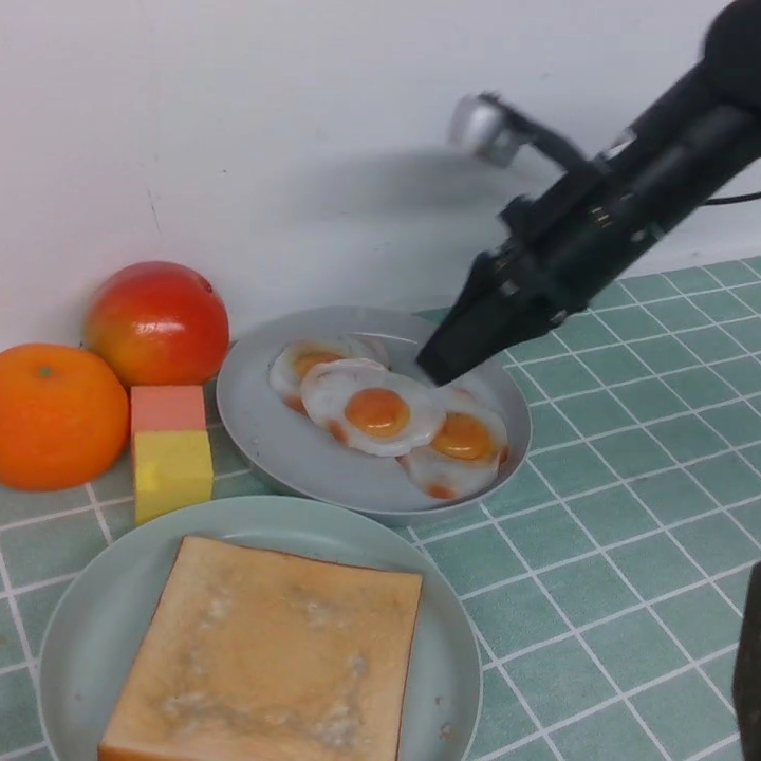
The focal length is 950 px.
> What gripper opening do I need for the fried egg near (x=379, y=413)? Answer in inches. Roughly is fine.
4 inches.
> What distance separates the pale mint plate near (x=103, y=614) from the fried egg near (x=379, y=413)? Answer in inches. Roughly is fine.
8 inches.
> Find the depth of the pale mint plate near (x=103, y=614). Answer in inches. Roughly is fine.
17 inches.
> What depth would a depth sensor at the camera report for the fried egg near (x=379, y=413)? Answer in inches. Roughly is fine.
22 inches.
